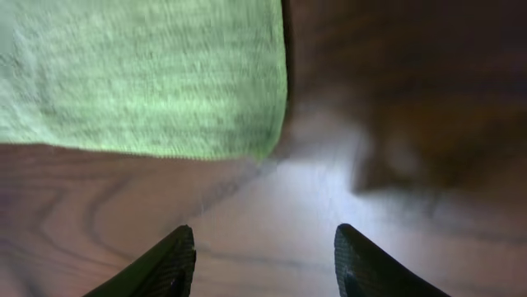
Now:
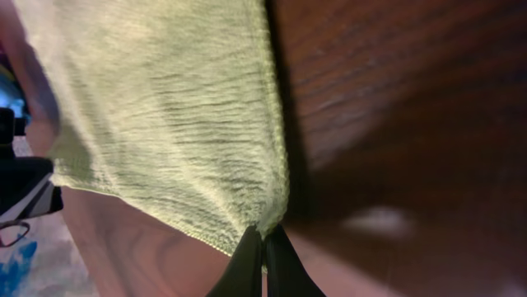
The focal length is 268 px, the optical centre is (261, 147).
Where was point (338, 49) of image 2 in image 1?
out of view
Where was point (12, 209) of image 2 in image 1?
out of view
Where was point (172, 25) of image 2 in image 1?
out of view
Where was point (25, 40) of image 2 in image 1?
out of view
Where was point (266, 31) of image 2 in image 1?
out of view
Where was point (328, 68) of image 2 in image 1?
out of view
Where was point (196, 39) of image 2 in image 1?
out of view
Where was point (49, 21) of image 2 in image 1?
out of view
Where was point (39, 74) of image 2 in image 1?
out of view
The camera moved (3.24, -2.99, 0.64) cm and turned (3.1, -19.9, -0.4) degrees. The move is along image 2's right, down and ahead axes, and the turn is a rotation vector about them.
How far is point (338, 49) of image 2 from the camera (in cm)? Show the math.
Match in image 1: out of view, so can't triangulate
Depth by eye ≈ 6.2 cm
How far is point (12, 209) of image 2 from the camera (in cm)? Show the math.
Match in image 1: out of view, so can't triangulate
Depth by eye ≈ 25.8 cm
